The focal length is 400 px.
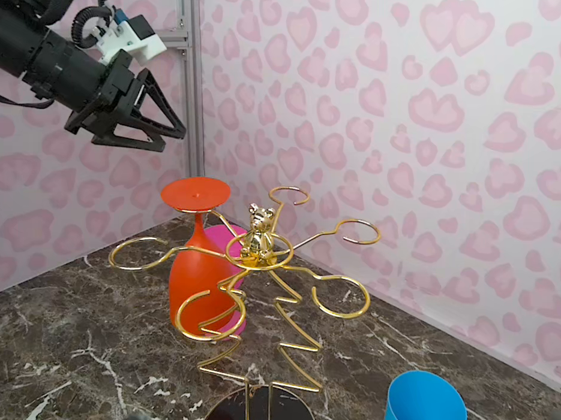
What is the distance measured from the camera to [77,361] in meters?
0.67

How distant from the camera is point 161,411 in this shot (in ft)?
1.96

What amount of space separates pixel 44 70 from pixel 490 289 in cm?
71.3

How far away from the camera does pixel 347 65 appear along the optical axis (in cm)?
75.4

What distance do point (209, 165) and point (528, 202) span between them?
0.77m

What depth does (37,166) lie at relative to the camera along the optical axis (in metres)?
0.85

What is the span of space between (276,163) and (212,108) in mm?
220

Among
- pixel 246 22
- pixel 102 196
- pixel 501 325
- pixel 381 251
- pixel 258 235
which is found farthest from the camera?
pixel 102 196

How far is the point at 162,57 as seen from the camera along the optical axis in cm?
95.9

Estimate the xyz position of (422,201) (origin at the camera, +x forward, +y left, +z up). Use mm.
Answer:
(729, -271, 15)

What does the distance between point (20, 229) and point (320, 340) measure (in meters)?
0.61

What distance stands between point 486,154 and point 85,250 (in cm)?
86.6

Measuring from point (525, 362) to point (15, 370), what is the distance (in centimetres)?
82.6

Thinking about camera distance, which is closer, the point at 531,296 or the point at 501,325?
the point at 531,296

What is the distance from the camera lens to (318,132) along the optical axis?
840mm

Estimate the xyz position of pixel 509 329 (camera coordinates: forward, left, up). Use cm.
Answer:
(68.3, -42.3, -20.6)

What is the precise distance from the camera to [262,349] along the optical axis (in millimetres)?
692

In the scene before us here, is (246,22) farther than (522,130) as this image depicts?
Yes

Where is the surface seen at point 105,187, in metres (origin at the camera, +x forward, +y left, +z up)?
(0.970, 0.375, 0.048)

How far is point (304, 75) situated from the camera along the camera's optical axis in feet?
2.70

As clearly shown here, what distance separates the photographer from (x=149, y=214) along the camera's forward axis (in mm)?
1077

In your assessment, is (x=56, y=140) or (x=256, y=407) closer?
(x=256, y=407)

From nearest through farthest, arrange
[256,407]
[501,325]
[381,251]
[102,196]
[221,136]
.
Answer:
[256,407], [501,325], [381,251], [102,196], [221,136]
